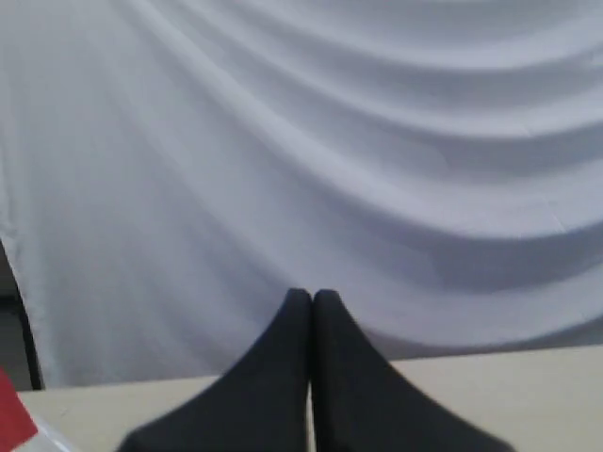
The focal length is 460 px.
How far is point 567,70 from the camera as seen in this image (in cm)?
112.0

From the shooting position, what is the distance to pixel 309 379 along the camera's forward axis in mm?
104

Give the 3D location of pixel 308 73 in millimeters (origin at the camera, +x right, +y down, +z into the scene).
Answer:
(21, -338, 1181)

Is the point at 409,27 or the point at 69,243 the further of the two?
the point at 69,243

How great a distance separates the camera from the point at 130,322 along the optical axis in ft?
4.379

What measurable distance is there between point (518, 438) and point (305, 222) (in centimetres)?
78.0

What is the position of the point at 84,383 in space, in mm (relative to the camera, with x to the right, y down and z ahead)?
(-644, 528, 1398)

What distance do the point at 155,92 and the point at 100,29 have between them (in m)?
0.206

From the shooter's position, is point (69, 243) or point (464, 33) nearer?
point (464, 33)

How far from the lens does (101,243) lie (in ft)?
4.293

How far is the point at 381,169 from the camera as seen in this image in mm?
1208

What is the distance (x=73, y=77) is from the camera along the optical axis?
4.029ft

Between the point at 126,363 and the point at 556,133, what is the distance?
1311 millimetres

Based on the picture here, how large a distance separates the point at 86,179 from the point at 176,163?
25.9cm

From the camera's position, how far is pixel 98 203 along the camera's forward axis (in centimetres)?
128.7

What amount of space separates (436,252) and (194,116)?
72.9 cm

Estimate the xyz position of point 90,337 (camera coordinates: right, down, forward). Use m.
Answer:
(-0.613, 0.383, 1.370)

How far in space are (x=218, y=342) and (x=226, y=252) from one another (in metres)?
0.256

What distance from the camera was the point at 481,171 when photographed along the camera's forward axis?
118.6cm

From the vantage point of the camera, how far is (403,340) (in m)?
1.248
